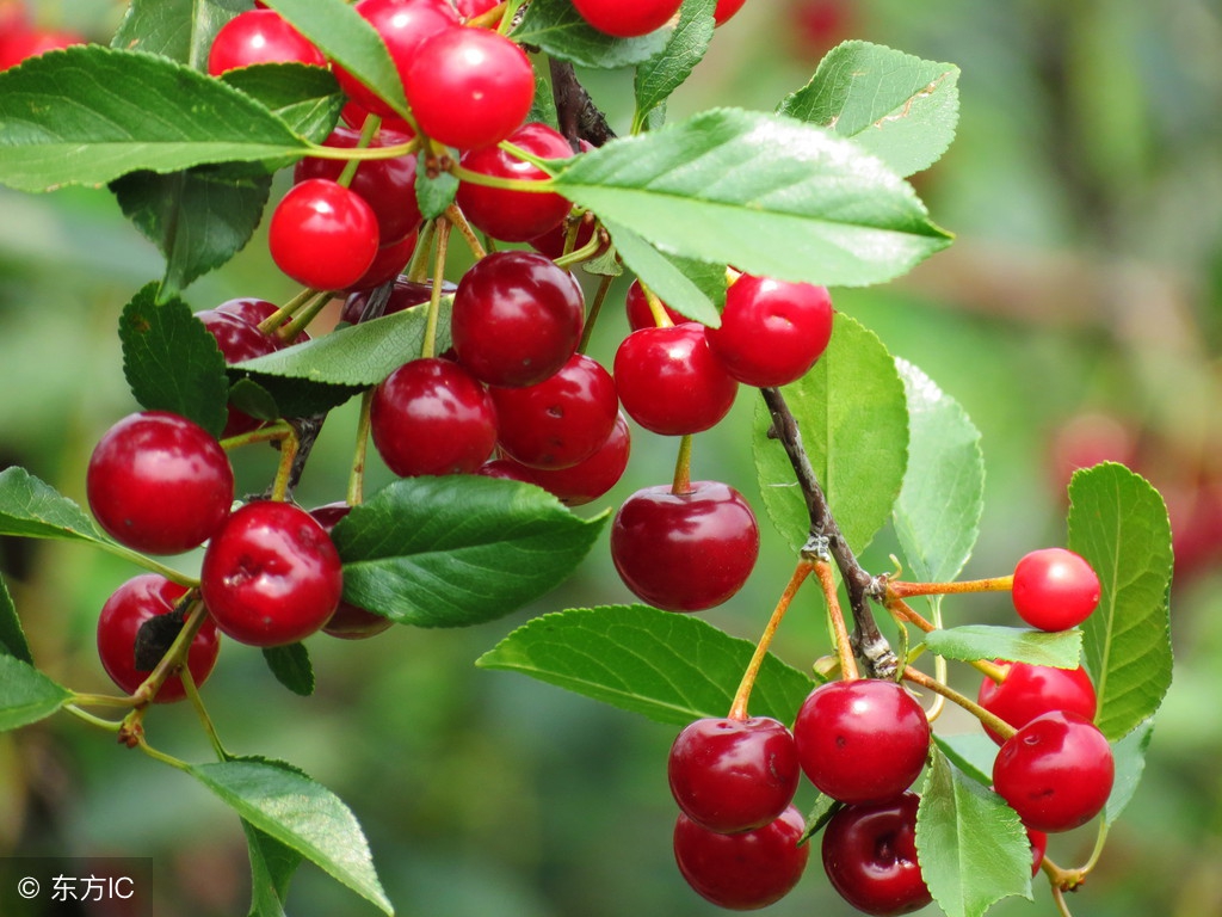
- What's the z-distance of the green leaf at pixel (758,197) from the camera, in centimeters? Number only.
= 22.8
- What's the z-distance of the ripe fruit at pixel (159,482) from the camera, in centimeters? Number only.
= 23.7
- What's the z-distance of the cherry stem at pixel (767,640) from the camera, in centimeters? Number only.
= 26.8
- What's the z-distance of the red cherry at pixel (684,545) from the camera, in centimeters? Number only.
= 27.6
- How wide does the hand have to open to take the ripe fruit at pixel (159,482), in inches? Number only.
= 0.7
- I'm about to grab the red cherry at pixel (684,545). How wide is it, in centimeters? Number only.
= 1.7
